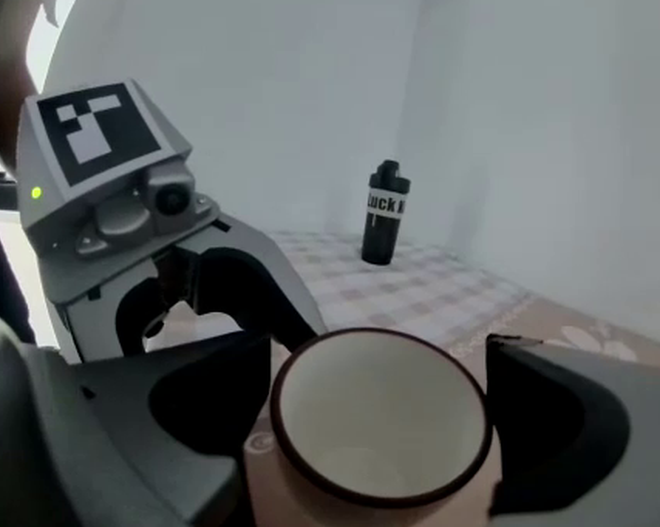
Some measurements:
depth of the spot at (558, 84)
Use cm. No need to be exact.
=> Close to 26 cm.
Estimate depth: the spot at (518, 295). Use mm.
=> I'd estimate 379 mm.
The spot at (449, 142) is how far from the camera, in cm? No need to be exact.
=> Looks like 56 cm.
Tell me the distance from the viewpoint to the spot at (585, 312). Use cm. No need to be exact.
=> Estimated at 30 cm.
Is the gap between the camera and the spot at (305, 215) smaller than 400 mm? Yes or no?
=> No
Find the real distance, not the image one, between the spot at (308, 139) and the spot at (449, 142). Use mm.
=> Around 420 mm, point to point.
